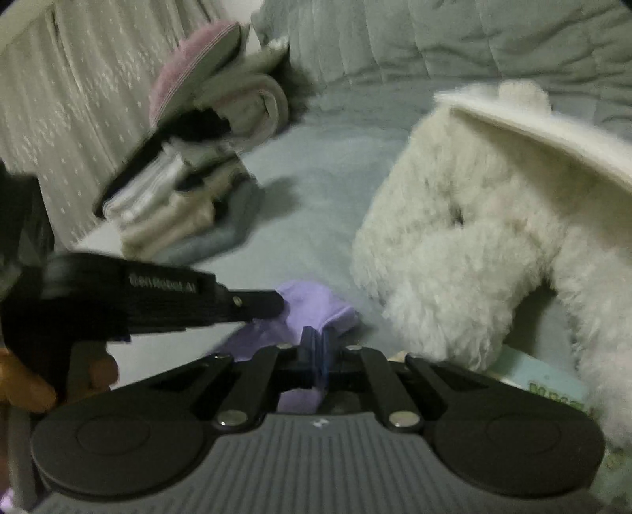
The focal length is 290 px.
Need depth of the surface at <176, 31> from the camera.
Roughly 1.500m

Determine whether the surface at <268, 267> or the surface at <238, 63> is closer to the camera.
The surface at <268, 267>

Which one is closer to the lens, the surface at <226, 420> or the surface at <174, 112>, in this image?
The surface at <226, 420>

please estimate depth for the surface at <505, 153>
Roughly 0.128m

